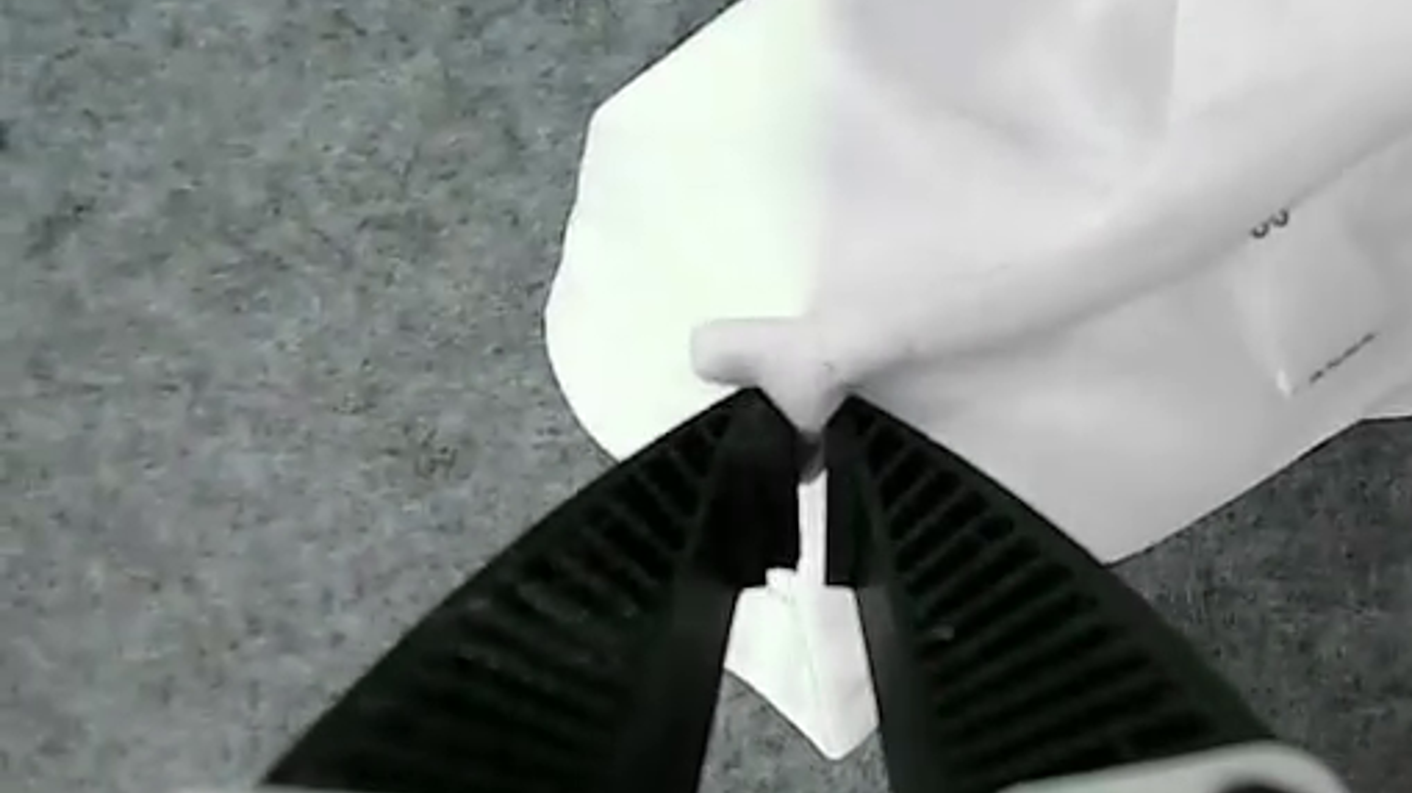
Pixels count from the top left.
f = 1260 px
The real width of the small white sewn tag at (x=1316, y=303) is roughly 1.6 centimetres.
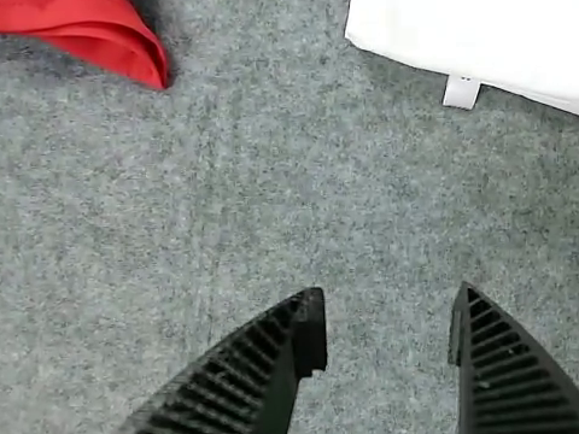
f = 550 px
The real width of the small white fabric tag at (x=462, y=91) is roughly 1.4 centimetres.
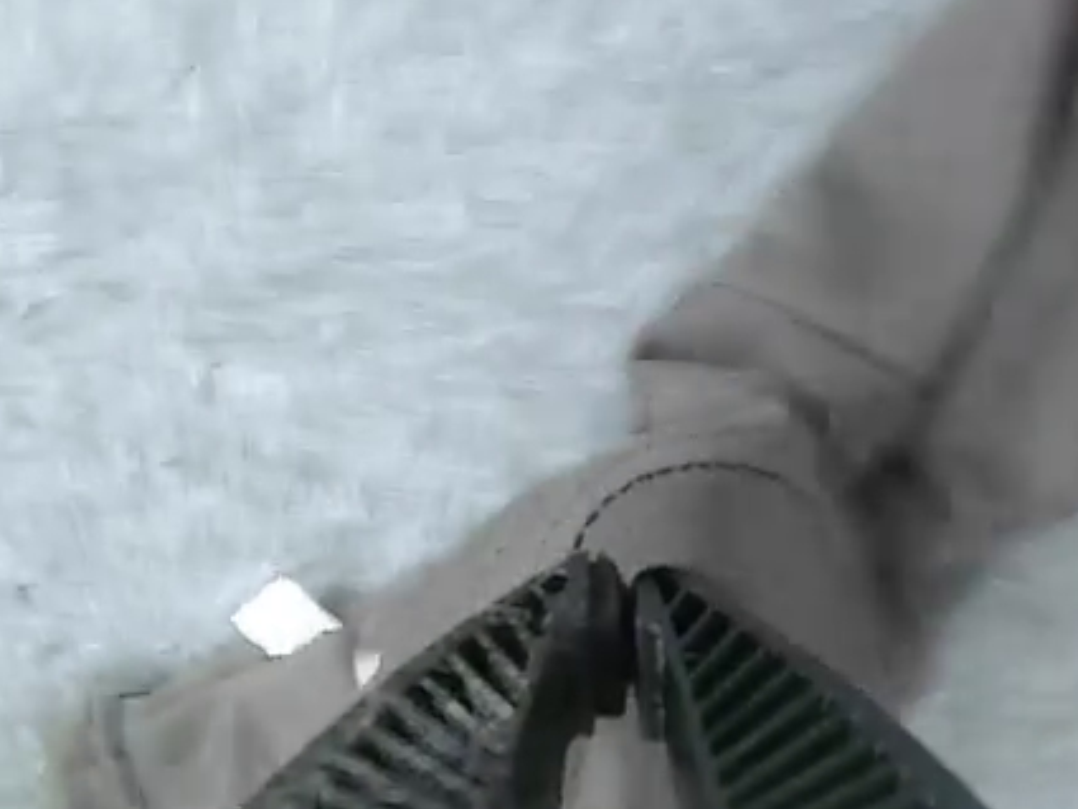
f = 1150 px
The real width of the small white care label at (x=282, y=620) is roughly 1.6 centimetres.
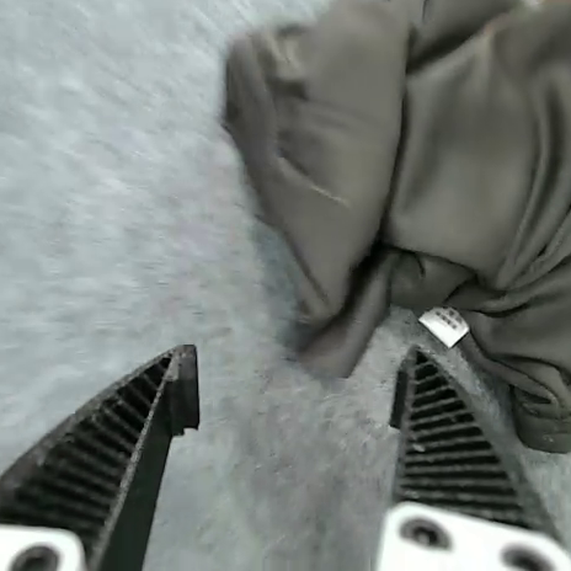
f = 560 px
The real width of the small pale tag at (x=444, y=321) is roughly 1.1 centimetres.
